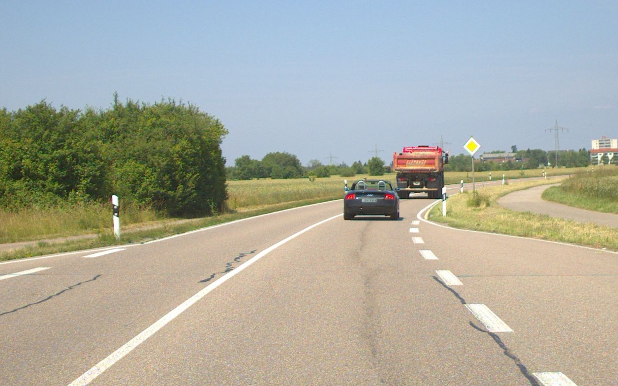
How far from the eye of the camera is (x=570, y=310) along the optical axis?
16388 mm

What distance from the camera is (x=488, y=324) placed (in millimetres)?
15072

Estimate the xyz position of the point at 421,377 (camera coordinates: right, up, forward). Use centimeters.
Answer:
(85, -138, 1098)

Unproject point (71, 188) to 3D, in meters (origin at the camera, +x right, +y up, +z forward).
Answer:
(-10.12, 0.20, 62.66)

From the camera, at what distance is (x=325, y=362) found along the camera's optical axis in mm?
11758

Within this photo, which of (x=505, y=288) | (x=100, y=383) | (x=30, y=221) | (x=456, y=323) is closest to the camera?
(x=100, y=383)

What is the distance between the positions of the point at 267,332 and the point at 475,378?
351 cm

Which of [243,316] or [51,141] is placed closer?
[243,316]

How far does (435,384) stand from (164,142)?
6046cm

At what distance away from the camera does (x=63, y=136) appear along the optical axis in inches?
2490

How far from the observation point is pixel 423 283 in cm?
2008

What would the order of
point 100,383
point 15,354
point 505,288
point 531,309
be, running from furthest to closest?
1. point 505,288
2. point 531,309
3. point 15,354
4. point 100,383

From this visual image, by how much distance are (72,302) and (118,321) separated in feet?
7.37

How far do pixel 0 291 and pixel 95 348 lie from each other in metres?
6.62

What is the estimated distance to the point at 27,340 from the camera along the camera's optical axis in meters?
13.3

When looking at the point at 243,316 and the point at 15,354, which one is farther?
the point at 243,316

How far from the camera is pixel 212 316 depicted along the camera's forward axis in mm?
15489

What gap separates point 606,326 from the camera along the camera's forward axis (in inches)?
580

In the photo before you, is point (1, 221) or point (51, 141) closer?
point (1, 221)

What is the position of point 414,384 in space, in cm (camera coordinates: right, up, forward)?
(76, -137, 1050)

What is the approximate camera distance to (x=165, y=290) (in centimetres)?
1880

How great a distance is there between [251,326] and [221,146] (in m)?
61.0

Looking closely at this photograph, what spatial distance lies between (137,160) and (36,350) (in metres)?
58.3
